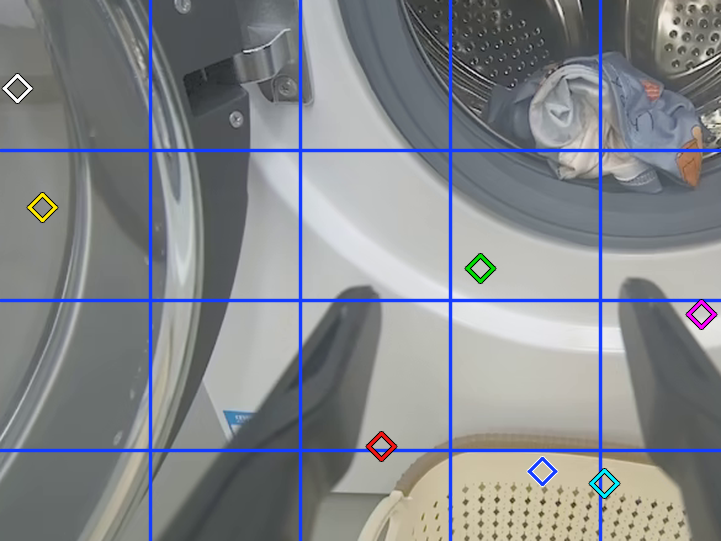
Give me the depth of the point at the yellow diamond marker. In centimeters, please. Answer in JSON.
{"estimate_cm": 22.6}
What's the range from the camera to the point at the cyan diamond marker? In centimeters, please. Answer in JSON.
{"estimate_cm": 43.8}
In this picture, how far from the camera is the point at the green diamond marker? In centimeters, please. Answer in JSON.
{"estimate_cm": 38.4}
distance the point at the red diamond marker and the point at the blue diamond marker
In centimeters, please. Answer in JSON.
{"estimate_cm": 13.0}
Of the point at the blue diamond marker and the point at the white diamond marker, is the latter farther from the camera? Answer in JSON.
{"estimate": false}
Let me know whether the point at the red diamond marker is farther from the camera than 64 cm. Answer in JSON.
{"estimate": false}
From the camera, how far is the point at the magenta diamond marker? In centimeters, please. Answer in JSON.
{"estimate_cm": 37.1}
